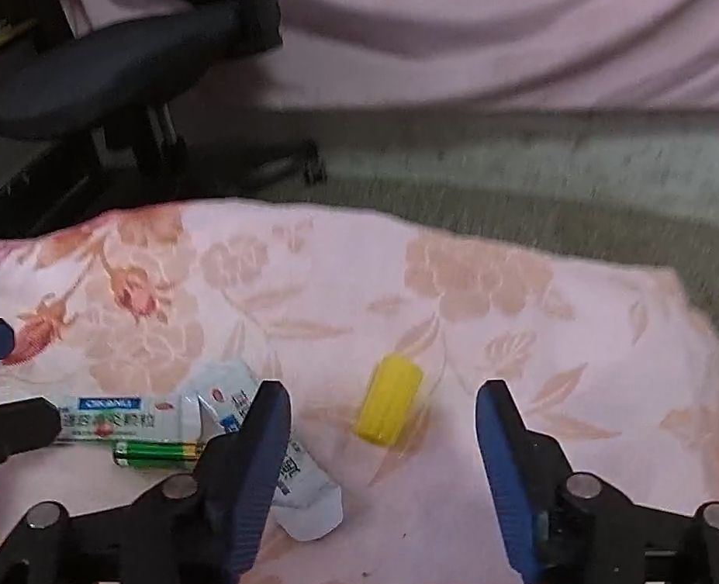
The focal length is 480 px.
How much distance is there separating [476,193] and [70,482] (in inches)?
40.18

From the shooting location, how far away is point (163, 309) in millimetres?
202

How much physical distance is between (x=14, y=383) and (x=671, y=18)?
37.10 inches

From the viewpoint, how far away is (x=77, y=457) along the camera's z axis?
0.15m

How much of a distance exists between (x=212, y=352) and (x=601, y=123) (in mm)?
928

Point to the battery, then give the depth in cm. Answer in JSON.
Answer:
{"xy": [154, 452], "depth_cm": 15.0}

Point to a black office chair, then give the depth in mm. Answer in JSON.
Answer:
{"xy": [172, 23], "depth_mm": 588}

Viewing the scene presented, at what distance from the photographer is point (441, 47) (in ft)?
2.55

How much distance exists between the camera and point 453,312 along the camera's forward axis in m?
0.18

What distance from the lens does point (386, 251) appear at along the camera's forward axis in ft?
0.69

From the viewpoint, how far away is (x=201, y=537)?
68mm

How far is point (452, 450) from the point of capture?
0.481 ft

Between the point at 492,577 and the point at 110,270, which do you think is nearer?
the point at 492,577

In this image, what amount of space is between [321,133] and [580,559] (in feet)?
3.60

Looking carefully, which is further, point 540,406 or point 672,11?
point 672,11

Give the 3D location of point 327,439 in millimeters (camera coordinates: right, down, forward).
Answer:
(-11, 50, 157)

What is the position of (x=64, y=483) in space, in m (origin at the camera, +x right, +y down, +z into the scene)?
(-0.105, 0.069, 0.136)

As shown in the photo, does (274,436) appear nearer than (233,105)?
Yes

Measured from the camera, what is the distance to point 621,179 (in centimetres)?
90.9
